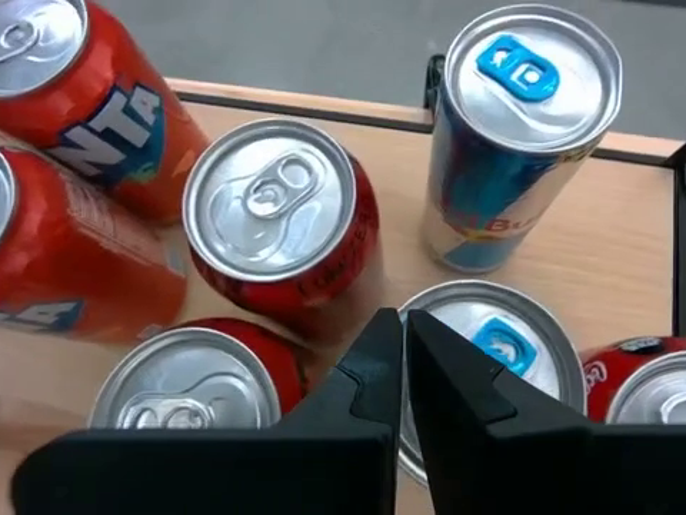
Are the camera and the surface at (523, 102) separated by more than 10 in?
No.
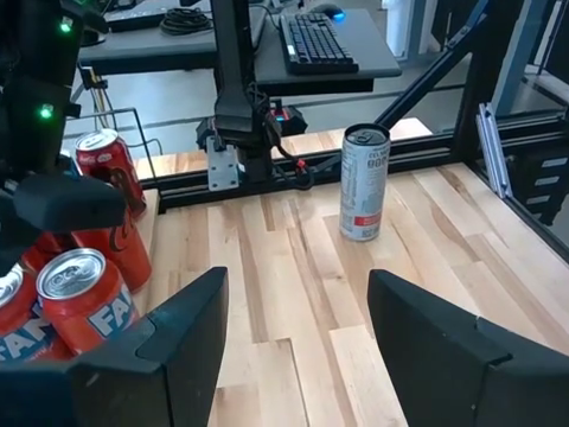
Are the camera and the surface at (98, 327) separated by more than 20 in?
No.
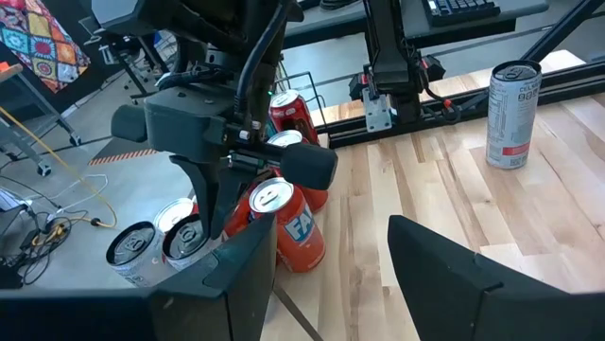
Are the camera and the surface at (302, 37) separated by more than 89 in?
No.
